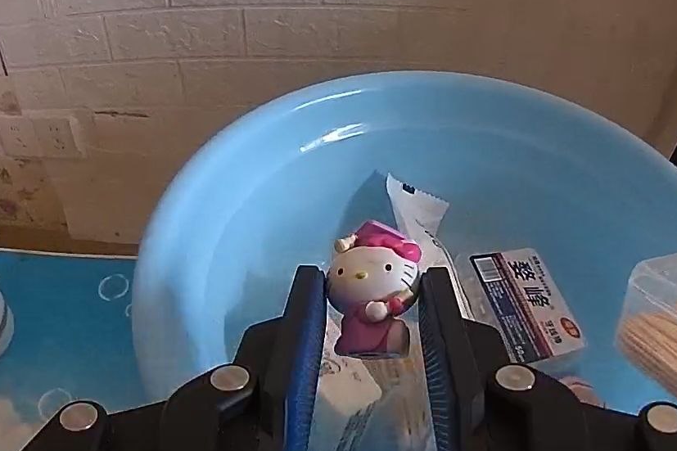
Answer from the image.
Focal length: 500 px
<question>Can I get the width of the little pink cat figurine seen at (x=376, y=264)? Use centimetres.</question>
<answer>2.1 cm</answer>
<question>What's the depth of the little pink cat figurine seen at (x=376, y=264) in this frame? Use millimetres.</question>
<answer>114 mm</answer>
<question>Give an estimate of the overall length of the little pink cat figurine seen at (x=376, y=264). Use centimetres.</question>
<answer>3.4 cm</answer>
